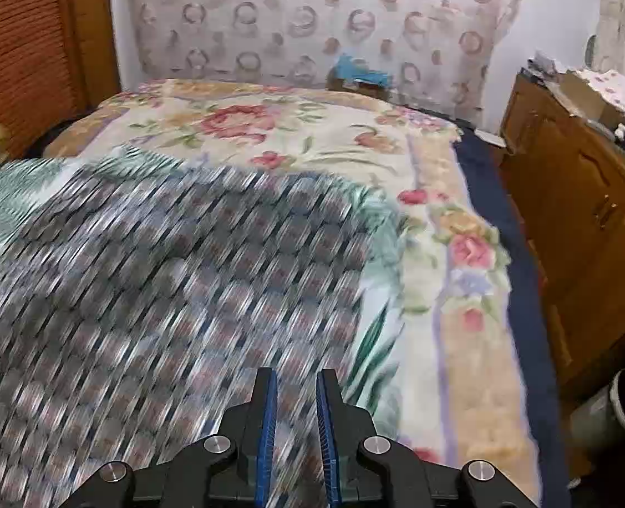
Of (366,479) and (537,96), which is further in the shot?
(537,96)

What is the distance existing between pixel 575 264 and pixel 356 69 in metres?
1.464

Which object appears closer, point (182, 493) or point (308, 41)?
point (182, 493)

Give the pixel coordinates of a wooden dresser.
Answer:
(619, 247)

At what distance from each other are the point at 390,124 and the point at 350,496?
1.258 m

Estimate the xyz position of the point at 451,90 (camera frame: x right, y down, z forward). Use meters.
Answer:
(0.810, -0.968, 1.759)

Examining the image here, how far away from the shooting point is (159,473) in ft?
0.199

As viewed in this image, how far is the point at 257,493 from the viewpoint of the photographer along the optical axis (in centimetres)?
5.8

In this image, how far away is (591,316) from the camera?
956mm

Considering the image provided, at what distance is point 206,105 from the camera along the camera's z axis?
1.147m

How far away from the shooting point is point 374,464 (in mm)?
66

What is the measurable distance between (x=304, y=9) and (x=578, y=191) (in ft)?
5.359

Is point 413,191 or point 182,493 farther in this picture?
point 413,191

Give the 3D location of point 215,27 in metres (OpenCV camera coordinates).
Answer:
(-0.545, -1.367, 1.695)

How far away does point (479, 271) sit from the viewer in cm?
69.1

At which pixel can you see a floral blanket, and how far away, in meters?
[298, 130], 1.036 meters

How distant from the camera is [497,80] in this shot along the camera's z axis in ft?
5.525

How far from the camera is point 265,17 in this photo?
1.647 metres

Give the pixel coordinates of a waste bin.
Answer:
(614, 407)

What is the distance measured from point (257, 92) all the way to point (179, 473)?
4.601 ft
